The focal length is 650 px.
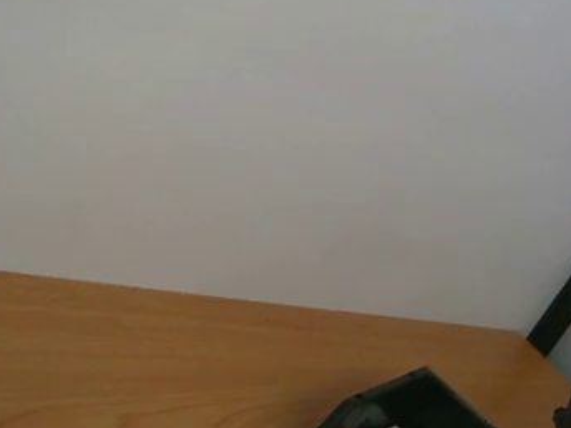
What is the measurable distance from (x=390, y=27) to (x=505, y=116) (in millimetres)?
215

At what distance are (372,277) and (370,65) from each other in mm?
298

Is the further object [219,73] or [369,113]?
[369,113]

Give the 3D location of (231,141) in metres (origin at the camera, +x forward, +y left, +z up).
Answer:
(0.673, 0.057, 0.075)

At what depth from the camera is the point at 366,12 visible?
65.0 cm

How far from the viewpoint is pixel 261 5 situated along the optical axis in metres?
0.605

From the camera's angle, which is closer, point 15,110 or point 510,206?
point 15,110

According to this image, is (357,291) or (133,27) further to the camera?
(357,291)

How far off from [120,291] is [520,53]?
0.524m

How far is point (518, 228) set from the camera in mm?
921

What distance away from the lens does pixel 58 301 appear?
0.640 m

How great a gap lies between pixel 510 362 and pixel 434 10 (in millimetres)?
524

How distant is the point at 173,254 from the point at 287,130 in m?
0.188

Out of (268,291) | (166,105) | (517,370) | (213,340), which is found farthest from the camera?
(517,370)

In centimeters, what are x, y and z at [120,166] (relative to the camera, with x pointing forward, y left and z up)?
(64.1, 16.6, 4.7)

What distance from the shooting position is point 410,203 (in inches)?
32.14

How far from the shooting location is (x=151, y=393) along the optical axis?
58.7cm

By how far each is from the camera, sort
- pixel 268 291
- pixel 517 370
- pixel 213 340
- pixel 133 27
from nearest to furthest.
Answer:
pixel 133 27 → pixel 213 340 → pixel 268 291 → pixel 517 370

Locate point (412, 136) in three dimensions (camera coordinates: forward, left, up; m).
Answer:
(0.759, -0.145, 0.089)

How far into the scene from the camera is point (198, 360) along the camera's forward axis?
0.655 metres

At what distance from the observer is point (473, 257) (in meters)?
0.918

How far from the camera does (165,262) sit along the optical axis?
0.724 meters
